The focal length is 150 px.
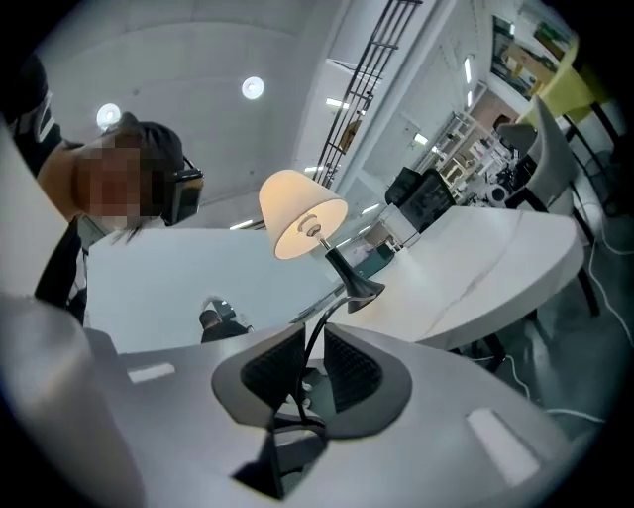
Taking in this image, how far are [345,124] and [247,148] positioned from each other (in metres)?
2.977

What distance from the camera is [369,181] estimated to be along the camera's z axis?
2887 mm

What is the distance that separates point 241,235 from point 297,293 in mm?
1368

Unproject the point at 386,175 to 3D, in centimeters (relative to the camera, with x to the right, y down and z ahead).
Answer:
(203.0, -212.3, 372.7)

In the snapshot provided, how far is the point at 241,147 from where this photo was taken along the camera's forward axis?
3.777m

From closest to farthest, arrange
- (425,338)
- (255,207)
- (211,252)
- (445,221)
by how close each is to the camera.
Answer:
1. (425,338)
2. (445,221)
3. (211,252)
4. (255,207)

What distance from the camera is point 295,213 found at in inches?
10.47

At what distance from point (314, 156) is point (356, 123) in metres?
2.650

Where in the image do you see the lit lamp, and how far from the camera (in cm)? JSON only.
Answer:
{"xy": [303, 227], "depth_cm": 35.5}

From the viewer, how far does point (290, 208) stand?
0.276 m

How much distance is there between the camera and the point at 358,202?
454.9 centimetres

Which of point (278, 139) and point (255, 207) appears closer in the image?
point (278, 139)

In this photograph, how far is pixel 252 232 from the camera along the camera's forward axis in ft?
8.389

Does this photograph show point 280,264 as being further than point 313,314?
Yes

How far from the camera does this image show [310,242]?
0.436 metres

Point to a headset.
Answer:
(178,193)

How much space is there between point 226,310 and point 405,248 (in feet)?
6.990

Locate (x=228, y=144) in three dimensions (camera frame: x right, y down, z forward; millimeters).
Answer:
(-2517, -3115, 3509)

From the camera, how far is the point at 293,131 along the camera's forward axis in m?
4.016
